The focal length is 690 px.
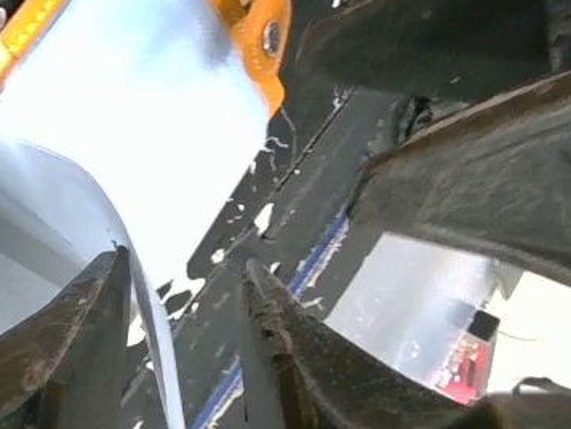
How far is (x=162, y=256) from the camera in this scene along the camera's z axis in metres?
0.22

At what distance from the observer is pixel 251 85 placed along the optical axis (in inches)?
8.69

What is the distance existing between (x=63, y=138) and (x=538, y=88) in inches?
4.09

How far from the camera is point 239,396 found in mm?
318

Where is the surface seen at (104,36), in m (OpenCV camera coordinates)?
(-0.044, -0.043, 0.161)

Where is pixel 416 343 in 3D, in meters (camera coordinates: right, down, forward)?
(0.105, 0.106, 0.598)

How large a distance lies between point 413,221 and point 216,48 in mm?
98

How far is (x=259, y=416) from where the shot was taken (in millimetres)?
91

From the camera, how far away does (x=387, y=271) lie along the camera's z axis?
0.45 meters

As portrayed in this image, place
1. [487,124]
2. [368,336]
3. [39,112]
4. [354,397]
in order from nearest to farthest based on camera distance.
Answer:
[354,397]
[487,124]
[39,112]
[368,336]

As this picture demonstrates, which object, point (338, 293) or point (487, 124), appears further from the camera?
point (338, 293)

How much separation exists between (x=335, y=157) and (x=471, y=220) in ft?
0.63

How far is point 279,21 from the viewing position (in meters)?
0.20

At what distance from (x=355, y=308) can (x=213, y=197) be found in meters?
0.20

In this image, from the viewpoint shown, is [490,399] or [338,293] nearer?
[490,399]

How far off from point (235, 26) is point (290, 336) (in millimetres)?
125

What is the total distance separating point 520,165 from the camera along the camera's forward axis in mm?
118

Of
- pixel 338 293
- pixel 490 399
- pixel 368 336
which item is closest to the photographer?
pixel 490 399

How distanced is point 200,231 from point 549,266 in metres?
0.13

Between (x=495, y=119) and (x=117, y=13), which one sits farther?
(x=117, y=13)

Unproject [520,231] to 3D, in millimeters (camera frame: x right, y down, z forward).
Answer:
(41, 3, 129)

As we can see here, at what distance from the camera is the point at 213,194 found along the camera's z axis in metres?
0.23

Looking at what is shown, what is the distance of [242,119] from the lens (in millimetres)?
226
